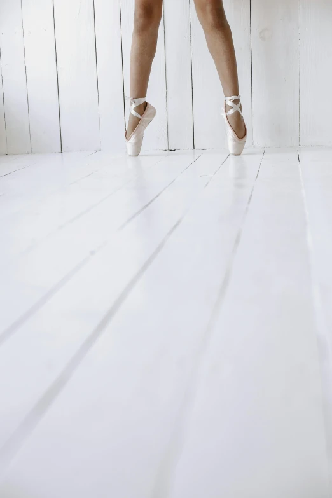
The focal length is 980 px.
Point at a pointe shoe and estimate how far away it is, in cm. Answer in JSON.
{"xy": [140, 126], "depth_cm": 407.4}
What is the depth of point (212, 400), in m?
2.066
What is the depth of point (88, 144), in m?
4.484
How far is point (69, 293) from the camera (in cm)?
240.5
